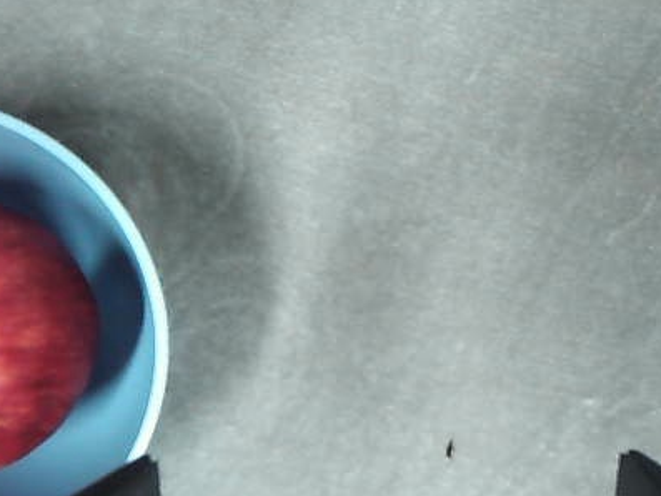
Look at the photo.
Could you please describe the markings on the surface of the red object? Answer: Lighter, yellowish streaks
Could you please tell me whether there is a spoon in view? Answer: No, there isn't
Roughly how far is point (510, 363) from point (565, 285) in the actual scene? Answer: 32 mm
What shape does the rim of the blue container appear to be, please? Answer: Round
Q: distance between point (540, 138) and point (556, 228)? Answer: 30 mm
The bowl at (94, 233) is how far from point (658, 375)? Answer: 184 mm
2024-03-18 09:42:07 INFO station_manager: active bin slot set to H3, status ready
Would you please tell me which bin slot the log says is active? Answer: H3
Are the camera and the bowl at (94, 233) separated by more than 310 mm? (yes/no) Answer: no
